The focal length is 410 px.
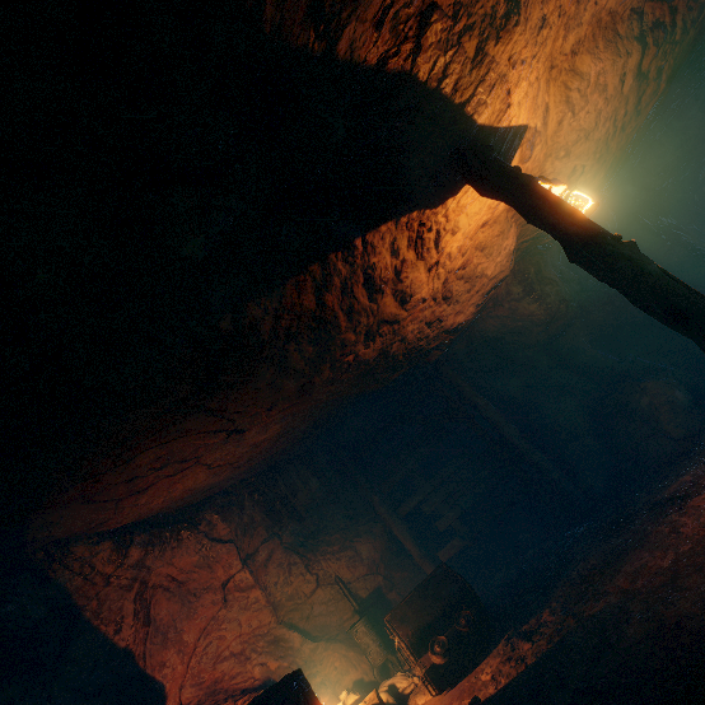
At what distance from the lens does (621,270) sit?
13.1 feet

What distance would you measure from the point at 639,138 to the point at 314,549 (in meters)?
11.4

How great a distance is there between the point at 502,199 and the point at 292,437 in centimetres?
630

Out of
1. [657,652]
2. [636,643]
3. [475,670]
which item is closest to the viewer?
[657,652]

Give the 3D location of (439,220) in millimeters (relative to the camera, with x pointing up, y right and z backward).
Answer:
(1803, 1184, -5825)

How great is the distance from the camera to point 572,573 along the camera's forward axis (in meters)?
6.25

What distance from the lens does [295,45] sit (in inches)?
104

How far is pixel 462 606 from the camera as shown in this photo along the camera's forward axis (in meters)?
6.69

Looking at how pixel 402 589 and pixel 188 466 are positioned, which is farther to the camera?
pixel 402 589

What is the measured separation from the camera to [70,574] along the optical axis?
5672 millimetres

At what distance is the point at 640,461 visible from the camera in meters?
8.06

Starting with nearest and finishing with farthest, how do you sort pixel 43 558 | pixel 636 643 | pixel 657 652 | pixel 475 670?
pixel 657 652
pixel 636 643
pixel 43 558
pixel 475 670

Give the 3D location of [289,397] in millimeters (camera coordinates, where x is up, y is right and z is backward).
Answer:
(-653, -905, -5649)

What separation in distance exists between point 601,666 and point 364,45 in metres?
5.88

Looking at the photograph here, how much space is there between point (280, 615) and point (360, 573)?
215cm

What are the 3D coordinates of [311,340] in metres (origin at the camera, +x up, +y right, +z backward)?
(0.13, -0.53, -5.02)

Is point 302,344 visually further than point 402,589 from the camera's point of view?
No

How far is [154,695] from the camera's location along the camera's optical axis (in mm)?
6860

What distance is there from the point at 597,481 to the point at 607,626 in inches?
183

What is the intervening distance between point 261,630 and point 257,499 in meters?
2.85

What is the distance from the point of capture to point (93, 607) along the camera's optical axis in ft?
20.3

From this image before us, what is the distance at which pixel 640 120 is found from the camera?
24.7 feet

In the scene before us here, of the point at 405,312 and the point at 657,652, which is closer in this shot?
the point at 657,652
